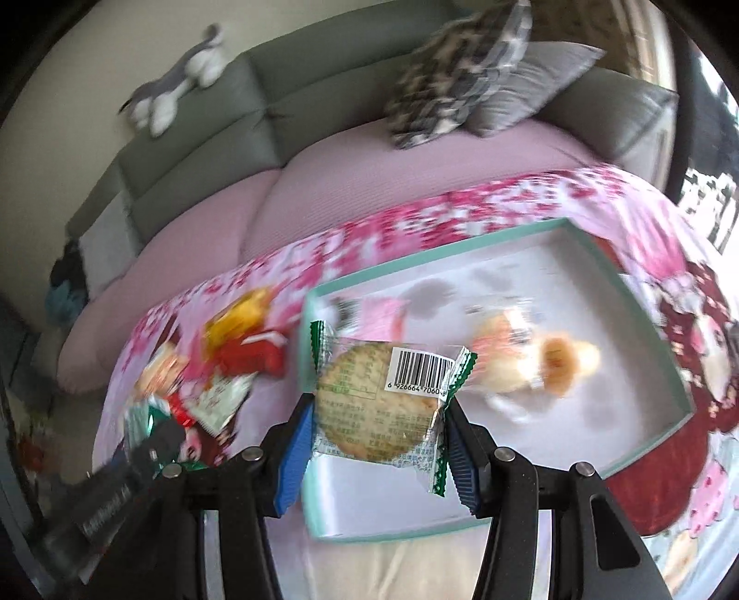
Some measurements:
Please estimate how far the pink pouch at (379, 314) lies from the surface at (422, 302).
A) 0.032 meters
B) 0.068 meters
B)
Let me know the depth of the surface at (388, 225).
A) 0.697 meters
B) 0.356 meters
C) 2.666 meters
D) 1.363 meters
B)
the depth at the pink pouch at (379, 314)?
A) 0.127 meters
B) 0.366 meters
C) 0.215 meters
C)
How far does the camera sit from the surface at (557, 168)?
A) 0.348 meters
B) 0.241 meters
A)
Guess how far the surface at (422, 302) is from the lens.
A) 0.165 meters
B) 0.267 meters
B)
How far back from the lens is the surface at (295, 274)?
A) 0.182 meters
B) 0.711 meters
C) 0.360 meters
C)
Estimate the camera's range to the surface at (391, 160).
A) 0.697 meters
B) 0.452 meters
B)
